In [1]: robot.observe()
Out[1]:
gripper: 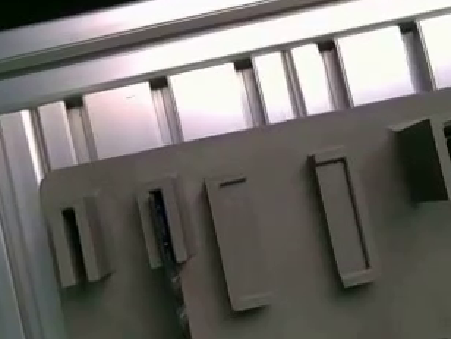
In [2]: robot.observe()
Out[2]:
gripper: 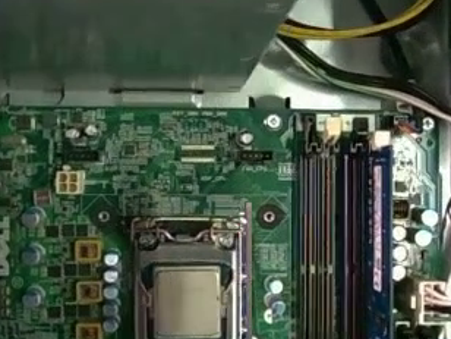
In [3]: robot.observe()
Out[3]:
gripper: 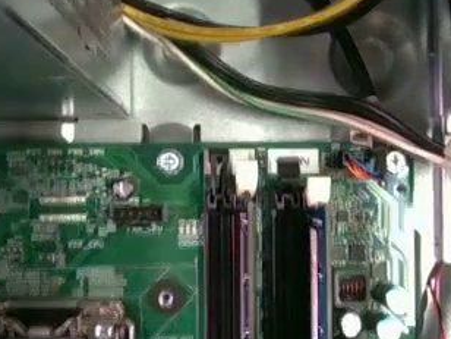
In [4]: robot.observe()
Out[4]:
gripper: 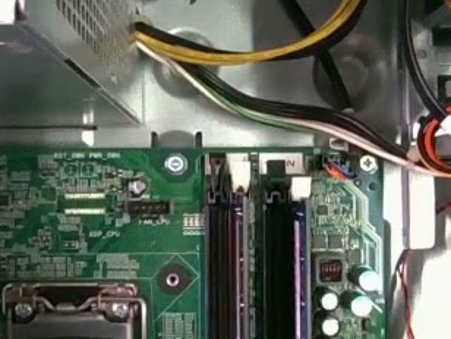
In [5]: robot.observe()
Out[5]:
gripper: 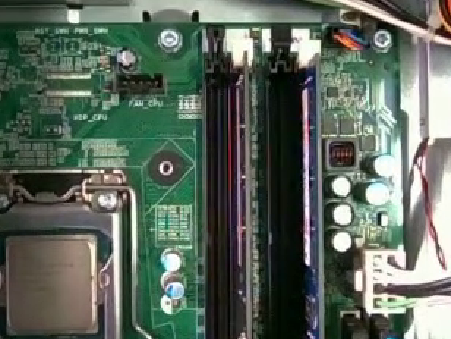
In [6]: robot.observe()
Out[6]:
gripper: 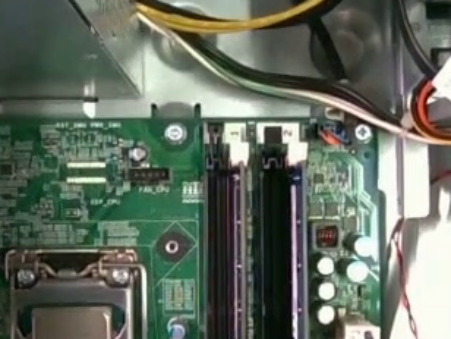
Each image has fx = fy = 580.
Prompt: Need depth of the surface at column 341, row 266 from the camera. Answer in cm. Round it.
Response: 22 centimeters

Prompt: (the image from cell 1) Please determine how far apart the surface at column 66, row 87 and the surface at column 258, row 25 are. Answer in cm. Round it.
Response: 9 centimeters

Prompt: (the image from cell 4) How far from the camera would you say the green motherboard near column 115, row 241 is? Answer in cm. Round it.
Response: 22 centimeters

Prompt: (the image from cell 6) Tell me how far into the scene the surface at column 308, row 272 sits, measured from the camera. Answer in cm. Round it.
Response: 22 centimeters

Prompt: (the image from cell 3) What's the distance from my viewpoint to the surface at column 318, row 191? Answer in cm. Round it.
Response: 17 centimeters

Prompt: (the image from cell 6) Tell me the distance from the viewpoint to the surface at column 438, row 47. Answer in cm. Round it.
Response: 23 centimeters

